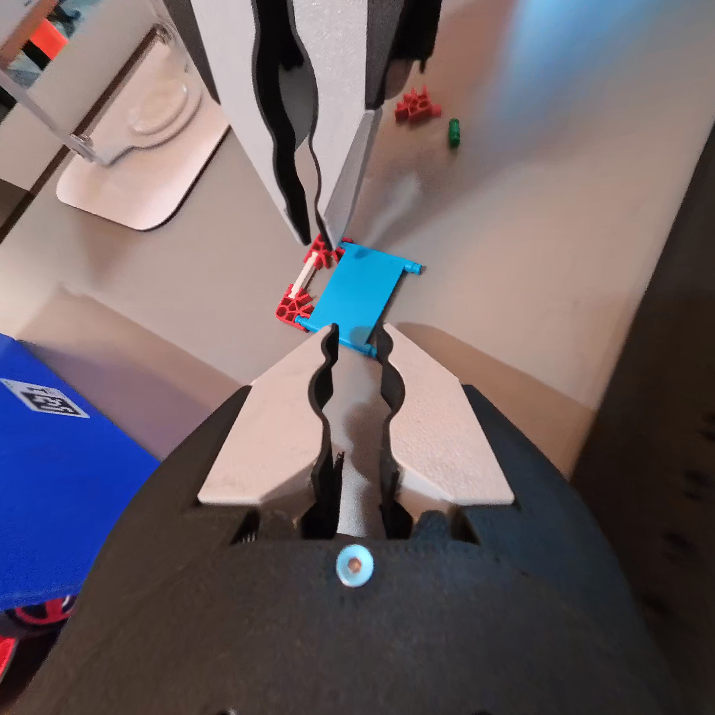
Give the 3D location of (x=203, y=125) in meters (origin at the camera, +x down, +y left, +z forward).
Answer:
(-0.199, 0.132, 0.257)

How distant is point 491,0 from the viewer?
21.4 centimetres

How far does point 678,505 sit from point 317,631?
5.07 inches

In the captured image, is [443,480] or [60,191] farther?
[60,191]

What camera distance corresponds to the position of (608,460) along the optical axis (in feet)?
0.379

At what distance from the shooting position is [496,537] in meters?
0.056

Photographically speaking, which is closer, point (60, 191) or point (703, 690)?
point (703, 690)

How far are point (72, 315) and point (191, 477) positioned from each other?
0.862 ft

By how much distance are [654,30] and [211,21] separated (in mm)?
245

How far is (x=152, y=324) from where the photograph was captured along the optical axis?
0.700 feet

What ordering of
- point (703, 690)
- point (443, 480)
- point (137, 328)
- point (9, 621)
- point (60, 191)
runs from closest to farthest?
1. point (443, 480)
2. point (703, 690)
3. point (9, 621)
4. point (137, 328)
5. point (60, 191)

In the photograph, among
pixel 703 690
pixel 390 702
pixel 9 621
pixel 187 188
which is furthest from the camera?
pixel 187 188

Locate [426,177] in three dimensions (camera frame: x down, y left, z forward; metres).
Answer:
(-0.113, -0.043, 0.188)

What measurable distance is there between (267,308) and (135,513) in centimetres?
14.6

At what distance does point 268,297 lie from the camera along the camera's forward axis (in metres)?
0.194

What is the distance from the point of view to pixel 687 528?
3.89 inches

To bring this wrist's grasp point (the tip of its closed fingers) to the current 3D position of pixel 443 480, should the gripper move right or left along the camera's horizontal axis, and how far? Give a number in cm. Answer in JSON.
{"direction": "right", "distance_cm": 1.9}

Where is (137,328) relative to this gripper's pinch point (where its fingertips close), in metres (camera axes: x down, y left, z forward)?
(-0.006, 0.159, 0.065)

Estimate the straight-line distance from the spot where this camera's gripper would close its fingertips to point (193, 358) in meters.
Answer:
0.117

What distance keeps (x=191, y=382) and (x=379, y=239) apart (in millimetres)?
148

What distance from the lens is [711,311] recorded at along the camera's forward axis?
0.376ft

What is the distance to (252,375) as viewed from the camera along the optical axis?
18.1cm

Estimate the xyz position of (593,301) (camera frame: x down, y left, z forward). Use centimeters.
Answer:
(-2.7, -11.2, 14.3)

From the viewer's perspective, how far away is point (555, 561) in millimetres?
53

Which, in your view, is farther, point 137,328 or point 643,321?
point 137,328

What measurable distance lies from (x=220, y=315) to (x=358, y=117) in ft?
0.467

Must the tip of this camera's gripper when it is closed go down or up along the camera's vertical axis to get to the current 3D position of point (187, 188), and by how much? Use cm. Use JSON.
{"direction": "up", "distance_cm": 12.0}
